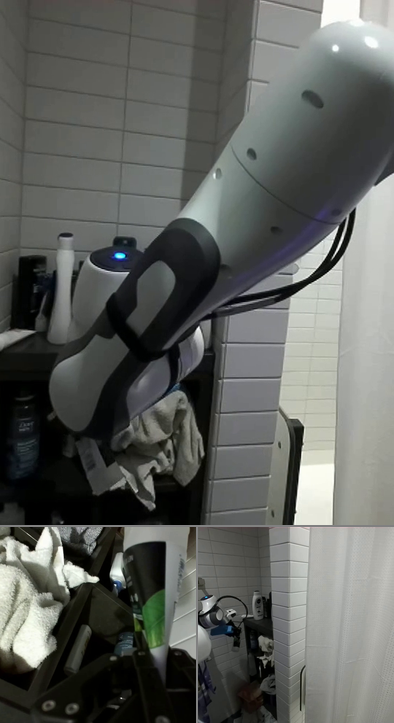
> How far is the slim white box @ (78, 649) from me, looking through this camera?
434 mm
> depth check: the crumpled pale towel @ (7, 598) vs pixel (102, 668), which is farther
the crumpled pale towel @ (7, 598)
> what depth is the white tube @ (148, 578) at
124 mm
